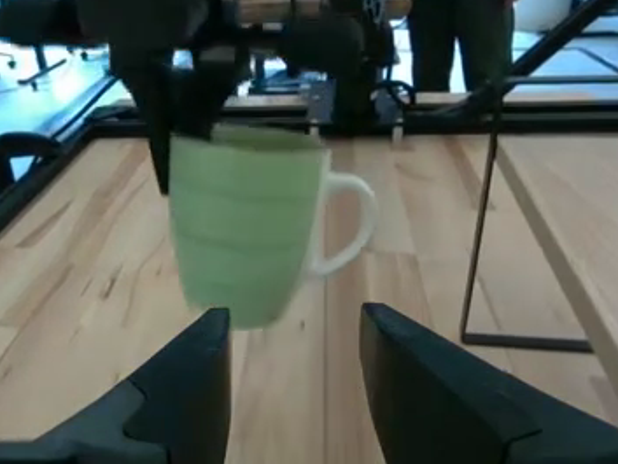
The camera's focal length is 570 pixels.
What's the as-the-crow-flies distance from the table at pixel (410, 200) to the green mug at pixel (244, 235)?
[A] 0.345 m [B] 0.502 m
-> [A]
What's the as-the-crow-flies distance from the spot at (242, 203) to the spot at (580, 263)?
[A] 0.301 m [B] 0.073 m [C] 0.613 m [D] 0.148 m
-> [D]
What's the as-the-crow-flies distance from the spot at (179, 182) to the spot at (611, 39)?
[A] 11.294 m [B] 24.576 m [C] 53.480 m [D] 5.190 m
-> [D]
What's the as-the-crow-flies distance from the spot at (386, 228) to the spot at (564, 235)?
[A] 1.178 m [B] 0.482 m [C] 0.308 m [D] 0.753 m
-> [C]
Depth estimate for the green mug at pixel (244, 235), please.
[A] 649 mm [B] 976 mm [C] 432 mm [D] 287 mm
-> [D]
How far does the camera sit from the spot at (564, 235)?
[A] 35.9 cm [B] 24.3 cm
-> [B]
